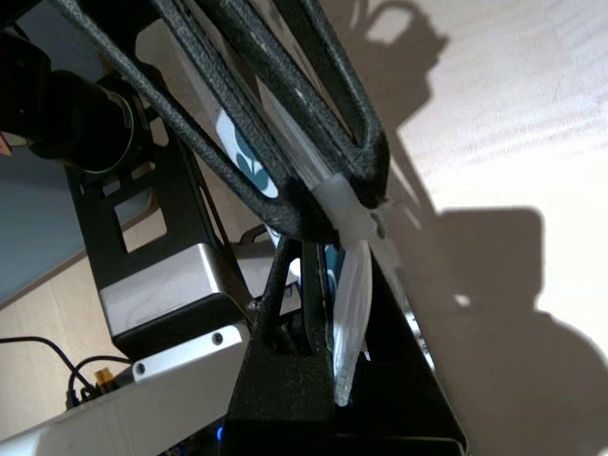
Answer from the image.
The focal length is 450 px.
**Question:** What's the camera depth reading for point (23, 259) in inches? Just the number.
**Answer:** 52.5

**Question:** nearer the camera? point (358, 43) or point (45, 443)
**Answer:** point (45, 443)

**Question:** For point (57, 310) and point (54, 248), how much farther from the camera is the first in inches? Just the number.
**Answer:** 8.5

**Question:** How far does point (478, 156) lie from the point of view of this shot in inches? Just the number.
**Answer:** 10.1

